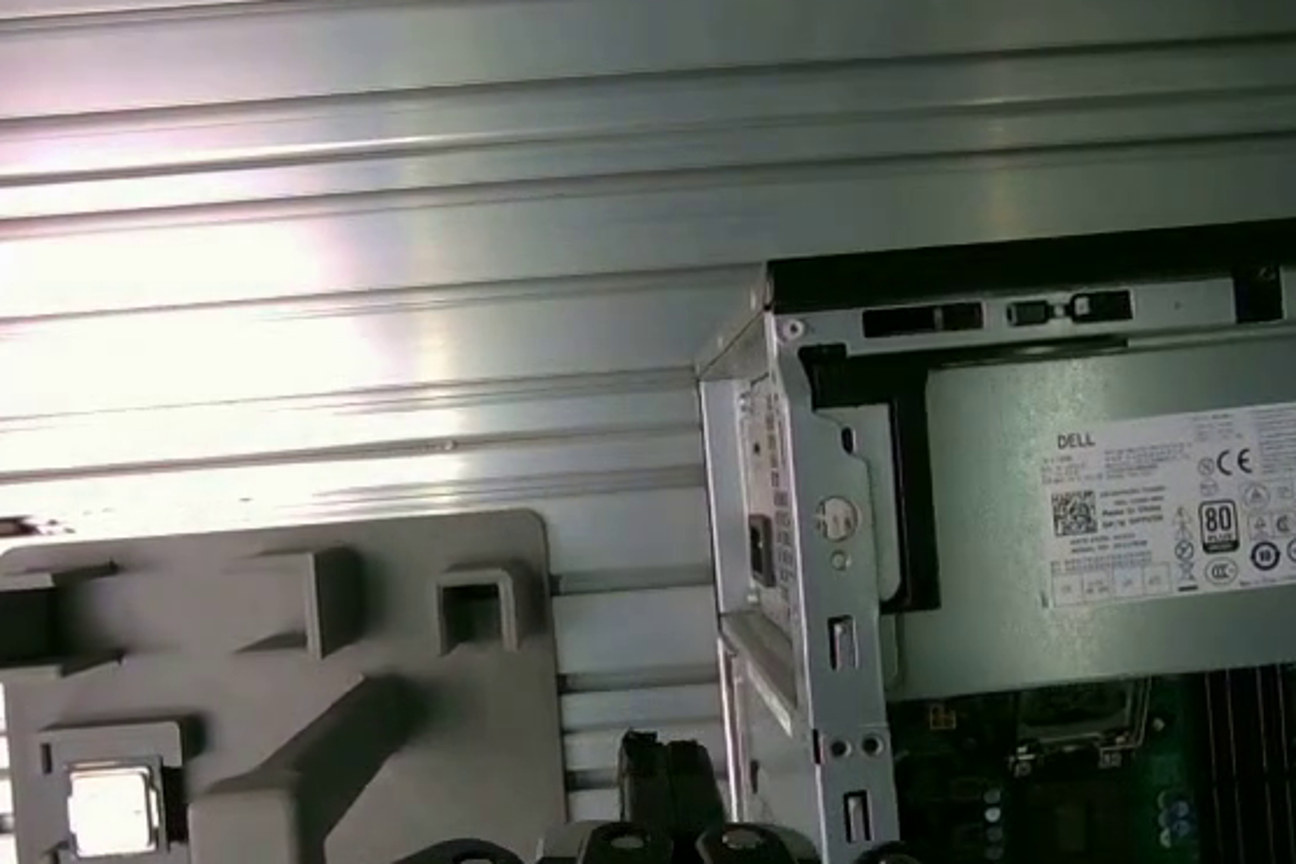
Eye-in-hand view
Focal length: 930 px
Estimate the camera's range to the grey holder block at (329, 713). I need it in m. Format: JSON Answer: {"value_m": 0.309}
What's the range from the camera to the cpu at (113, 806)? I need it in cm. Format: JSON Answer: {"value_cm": 35.0}
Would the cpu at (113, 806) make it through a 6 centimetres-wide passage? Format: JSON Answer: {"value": true}
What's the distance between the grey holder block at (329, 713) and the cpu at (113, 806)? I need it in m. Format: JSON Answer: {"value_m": 0.115}
